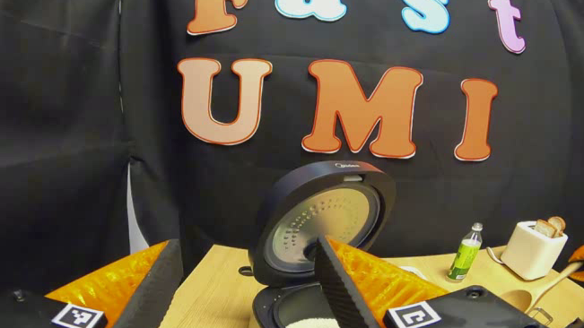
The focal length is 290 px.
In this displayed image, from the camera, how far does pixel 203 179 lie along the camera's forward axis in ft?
3.326

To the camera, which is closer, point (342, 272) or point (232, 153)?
point (342, 272)

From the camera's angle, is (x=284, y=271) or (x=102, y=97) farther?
(x=102, y=97)

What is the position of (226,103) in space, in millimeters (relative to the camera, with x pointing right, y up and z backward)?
(-215, 226, -909)

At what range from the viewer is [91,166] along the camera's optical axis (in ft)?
2.433

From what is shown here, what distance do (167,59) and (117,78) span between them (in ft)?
0.696

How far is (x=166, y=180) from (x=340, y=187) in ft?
2.836

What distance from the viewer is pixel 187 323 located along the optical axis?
19.60 inches

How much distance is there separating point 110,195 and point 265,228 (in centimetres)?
77.5

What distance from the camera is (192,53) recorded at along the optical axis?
2.879 feet

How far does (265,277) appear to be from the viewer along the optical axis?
0.446 metres

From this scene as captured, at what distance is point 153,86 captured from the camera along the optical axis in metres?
0.930

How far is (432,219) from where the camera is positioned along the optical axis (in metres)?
0.943

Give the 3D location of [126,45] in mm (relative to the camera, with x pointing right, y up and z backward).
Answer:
(-608, 493, -852)

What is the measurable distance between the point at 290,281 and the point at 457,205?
2.525ft

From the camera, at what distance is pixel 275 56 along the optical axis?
2.808 ft

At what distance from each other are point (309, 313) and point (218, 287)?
1.002 ft

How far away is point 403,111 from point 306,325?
2.428 ft

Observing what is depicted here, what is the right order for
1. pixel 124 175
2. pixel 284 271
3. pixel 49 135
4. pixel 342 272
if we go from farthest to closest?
pixel 124 175, pixel 49 135, pixel 284 271, pixel 342 272

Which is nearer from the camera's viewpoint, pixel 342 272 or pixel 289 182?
pixel 342 272

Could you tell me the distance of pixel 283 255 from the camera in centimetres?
45.1

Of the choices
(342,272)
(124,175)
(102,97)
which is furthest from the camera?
(124,175)

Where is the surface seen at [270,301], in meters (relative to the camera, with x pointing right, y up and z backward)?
(-0.025, -0.265, -0.433)
